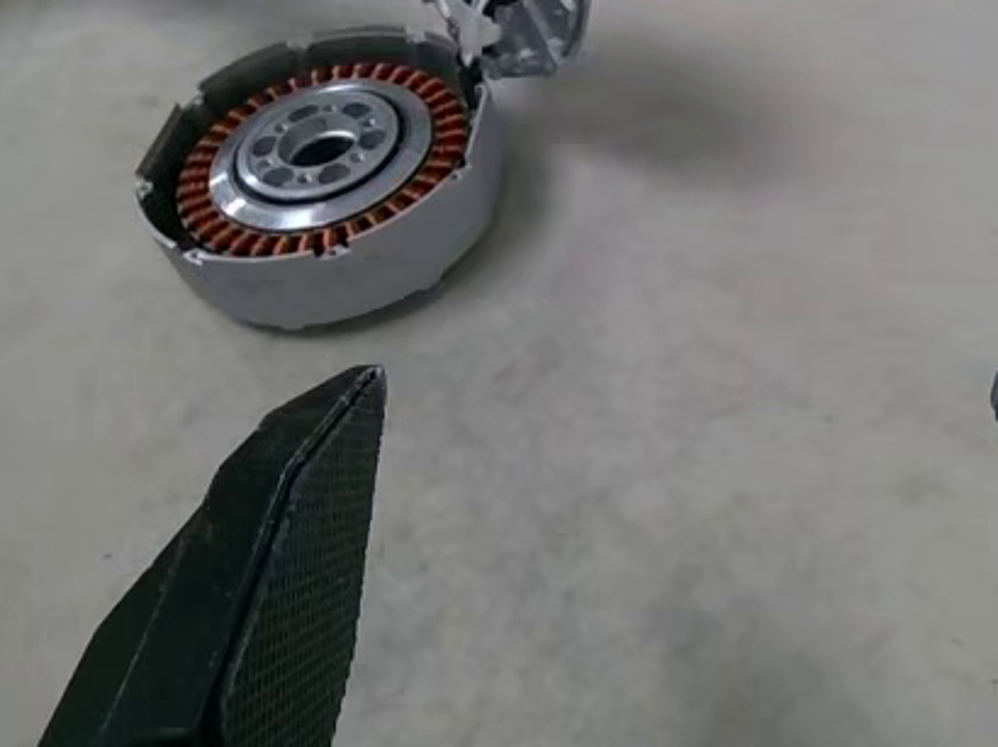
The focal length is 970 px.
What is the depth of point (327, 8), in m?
0.294
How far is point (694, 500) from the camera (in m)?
0.172
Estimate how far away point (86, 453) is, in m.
0.190
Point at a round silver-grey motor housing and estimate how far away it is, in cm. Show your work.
Pixel: (324, 176)
Opposite edges: (161, 248), (492, 106)
Apparent size = sqrt((492 - 161)**2 + (248 - 106)**2) = 360 px
Real size ~ 7.7 cm
Distance = focal length * real size / apparent size = 970 * 7.7 / 360 = 20.7 cm
